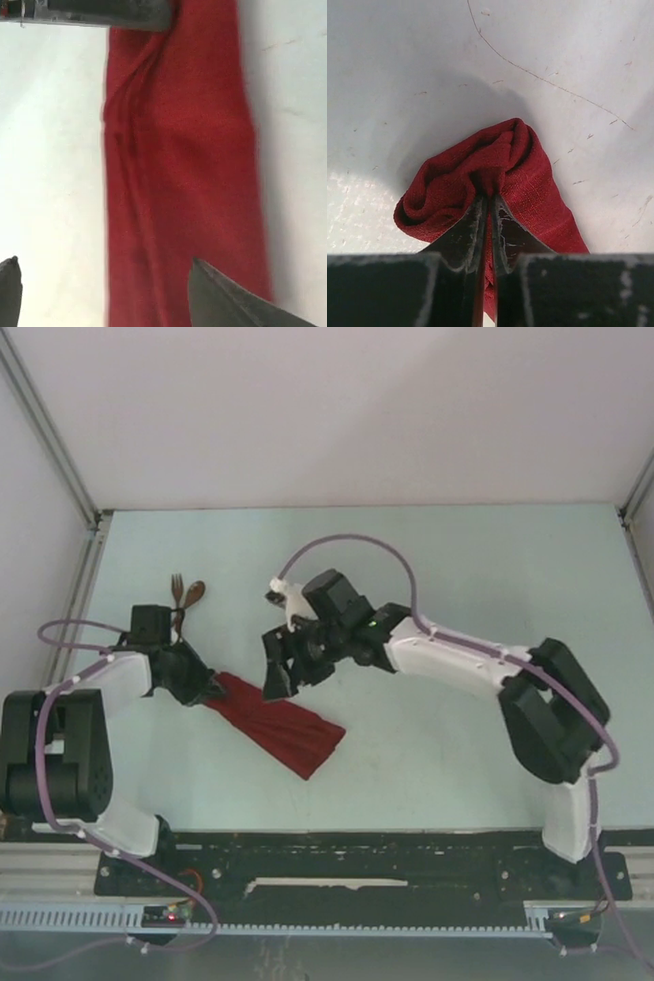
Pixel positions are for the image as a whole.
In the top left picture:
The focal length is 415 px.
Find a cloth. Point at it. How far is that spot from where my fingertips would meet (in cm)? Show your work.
Where the fingertips would meet: at (103, 266), depth ≈ 14.9 cm
Cloth: at (176, 181), depth ≈ 23.4 cm
Ahead = object depth − fingertip depth = 23.4 − 14.9 = 8.5 cm
Right of the fingertips ≈ 4.0 cm
Down from the fingertips ≈ -3.8 cm
Total distance = √(ahead² + right² + down²) = √(8.5² + 4.0² + (-3.8)²) = 10.1 cm
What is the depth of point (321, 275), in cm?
20.7
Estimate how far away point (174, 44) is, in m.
0.23
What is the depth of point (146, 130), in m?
0.24
